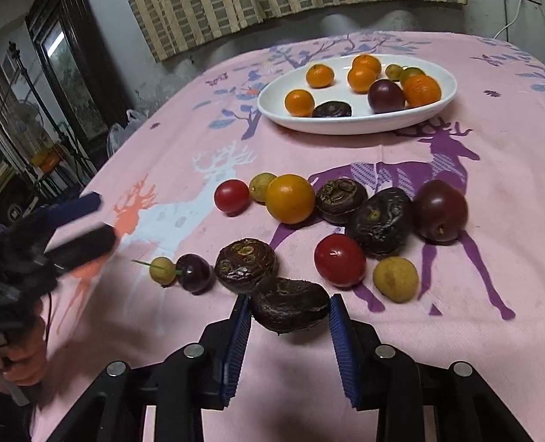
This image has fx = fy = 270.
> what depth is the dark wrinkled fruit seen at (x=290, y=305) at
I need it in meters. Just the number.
0.116
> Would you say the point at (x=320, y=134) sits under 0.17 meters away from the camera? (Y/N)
N.
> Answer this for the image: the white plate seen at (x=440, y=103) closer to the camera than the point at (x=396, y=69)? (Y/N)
Y.
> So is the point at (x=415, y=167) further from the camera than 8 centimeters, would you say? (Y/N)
Y.
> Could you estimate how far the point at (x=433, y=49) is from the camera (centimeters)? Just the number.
39.1
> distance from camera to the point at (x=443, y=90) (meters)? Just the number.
0.239
